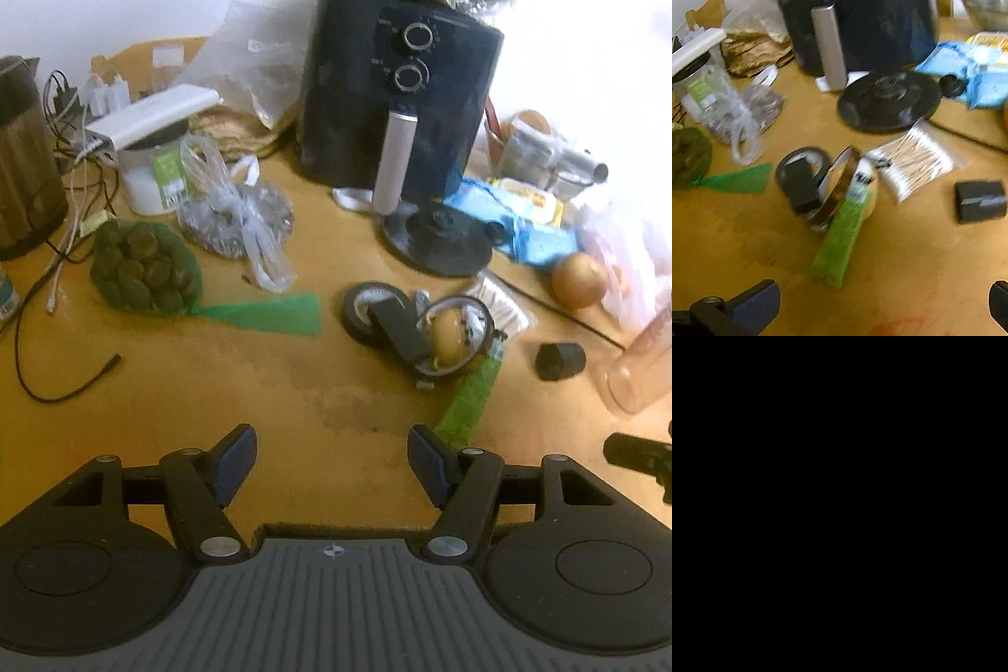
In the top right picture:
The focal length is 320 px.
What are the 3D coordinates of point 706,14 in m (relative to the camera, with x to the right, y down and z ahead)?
(-0.442, -0.503, 0.897)

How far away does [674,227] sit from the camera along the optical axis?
1.376 ft

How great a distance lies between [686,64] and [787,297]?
45.2cm

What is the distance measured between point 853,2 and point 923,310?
0.407m

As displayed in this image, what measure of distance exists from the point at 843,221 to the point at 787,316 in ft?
0.360

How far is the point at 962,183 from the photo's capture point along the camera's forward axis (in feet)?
0.932

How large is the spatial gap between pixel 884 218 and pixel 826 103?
244mm

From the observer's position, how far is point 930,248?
11.41 inches

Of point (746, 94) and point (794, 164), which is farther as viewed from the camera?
point (746, 94)

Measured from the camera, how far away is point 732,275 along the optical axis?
0.337 m

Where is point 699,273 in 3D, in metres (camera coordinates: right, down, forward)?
(-0.176, 0.123, 0.353)

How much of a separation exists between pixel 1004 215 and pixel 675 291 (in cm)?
38.6

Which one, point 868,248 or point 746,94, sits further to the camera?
point 746,94

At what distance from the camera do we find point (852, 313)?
27.1cm

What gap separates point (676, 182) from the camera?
18.18 inches

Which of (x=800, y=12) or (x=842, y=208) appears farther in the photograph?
(x=800, y=12)

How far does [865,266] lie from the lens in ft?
0.979

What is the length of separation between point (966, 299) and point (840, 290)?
0.385 feet

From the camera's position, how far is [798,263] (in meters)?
0.322

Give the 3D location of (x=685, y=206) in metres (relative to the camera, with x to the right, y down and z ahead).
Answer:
(-0.233, 0.050, 0.441)

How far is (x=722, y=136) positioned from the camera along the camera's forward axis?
50.9 centimetres
